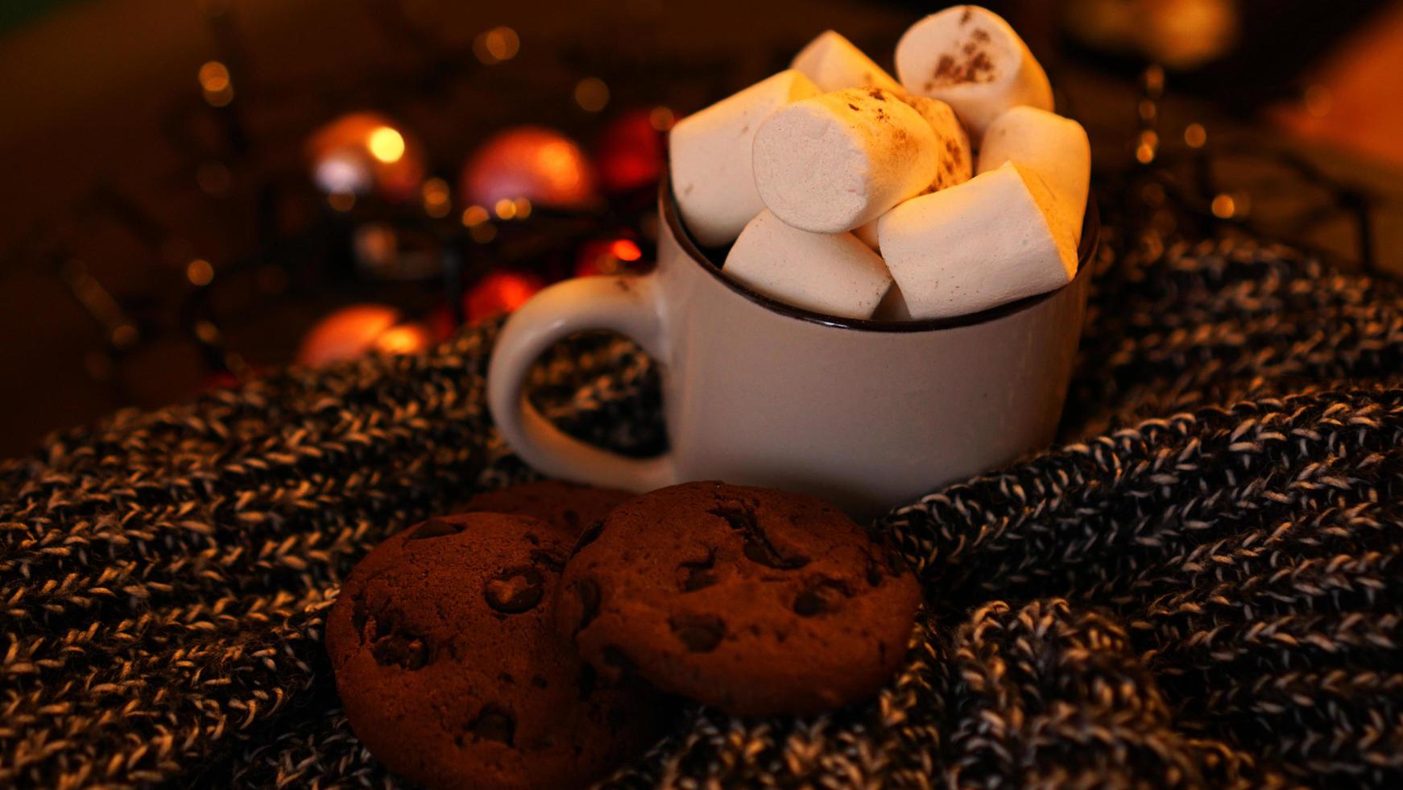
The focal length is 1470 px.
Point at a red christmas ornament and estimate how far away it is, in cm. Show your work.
Pixel: (529, 170)
Opposite edges: (463, 168), (593, 172)
Apparent size = √((593 - 463)² + (172 - 168)²) = 130 px
Real size ≈ 4.3 cm
Distance = focal length · real size / apparent size = 1470 · 4.3 / 130 = 48.6 cm
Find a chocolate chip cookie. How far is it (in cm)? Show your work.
Pixel: (738, 598)
Opposite edges: (561, 579), (912, 623)
Apparent size = √((912 - 561)² + (623 - 579)²) = 354 px
Real size ≈ 6.7 cm
Distance = focal length · real size / apparent size = 1470 · 6.7 / 354 = 27.8 cm
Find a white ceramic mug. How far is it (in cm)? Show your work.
Pixel: (799, 384)
Opposite edges: (491, 372), (1064, 393)
Apparent size = √((1064 - 491)² + (393 - 372)²) = 573 px
Real size ≈ 12.1 cm
Distance = focal length · real size / apparent size = 1470 · 12.1 / 573 = 31.0 cm
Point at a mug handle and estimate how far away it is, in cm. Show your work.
Pixel: (552, 329)
Opposite edges: (565, 477), (580, 278)
Apparent size = √((580 - 565)² + (477 - 278)²) = 200 px
Real size ≈ 4.4 cm
Distance = focal length · real size / apparent size = 1470 · 4.4 / 200 = 32.3 cm
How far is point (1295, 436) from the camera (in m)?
0.318
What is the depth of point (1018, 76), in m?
0.319
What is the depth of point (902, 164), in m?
0.289
